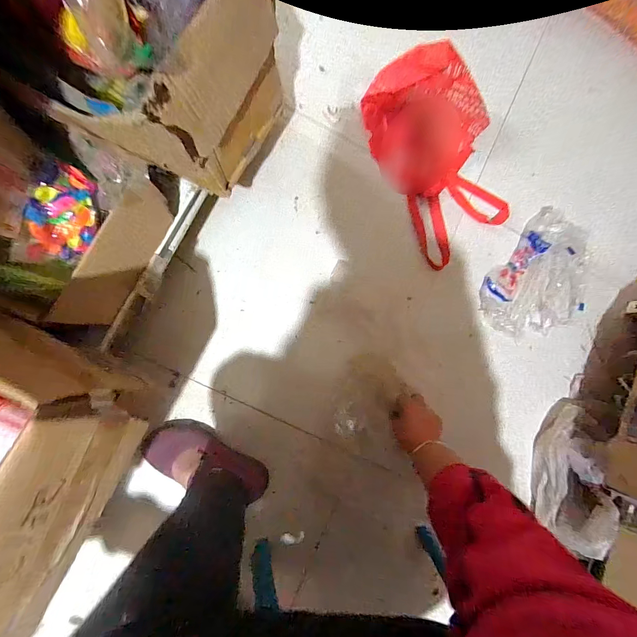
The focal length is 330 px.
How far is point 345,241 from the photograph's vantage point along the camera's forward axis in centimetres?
69.7

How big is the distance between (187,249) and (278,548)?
0.605m

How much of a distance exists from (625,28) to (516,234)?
0.654m

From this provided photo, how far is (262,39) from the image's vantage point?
0.419 metres

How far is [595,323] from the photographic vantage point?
2.521ft

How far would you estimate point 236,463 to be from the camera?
0.621m

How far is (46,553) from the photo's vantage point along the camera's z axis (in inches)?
12.57

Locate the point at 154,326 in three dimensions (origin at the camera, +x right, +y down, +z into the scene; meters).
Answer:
(-0.312, 0.015, 0.632)

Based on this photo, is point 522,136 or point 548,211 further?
point 522,136

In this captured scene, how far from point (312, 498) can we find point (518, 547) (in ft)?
1.547

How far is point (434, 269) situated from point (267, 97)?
1.484 feet

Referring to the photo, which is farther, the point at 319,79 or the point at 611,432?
the point at 319,79

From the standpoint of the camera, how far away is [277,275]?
27.27 inches

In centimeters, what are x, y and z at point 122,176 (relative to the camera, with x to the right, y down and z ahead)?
(-23.5, -16.9, 39.8)

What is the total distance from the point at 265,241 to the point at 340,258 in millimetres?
159

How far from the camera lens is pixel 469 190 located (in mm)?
753

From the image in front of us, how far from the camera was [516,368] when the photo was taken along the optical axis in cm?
74.1

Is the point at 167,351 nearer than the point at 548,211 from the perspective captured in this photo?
Yes

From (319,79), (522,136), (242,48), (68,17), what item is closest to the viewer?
(68,17)

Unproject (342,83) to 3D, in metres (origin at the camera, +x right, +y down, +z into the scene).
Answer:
(0.051, -0.506, 0.715)

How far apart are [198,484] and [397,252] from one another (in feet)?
1.887

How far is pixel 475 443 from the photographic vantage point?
74.6 cm

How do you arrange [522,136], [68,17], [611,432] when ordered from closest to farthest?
[68,17] → [611,432] → [522,136]
